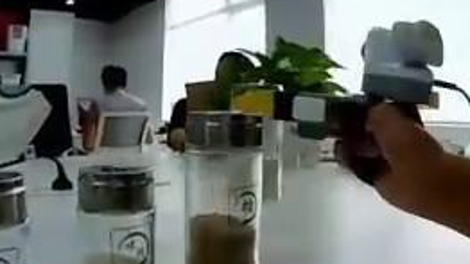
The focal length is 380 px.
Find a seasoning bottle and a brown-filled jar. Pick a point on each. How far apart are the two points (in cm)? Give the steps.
Seasoning bottle: at (115, 194), depth ≈ 19.7 cm
Brown-filled jar: at (223, 173), depth ≈ 24.3 cm
Gap across the image ≈ 6.1 cm
Depth gap = 24.3 - 19.7 = 4.6 cm
Distance = √(gap across the image² + depth gap²) = √(6.1² + 4.6²) = 7.6 cm
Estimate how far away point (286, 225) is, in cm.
42.3
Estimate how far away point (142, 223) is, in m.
0.20
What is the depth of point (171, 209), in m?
0.50
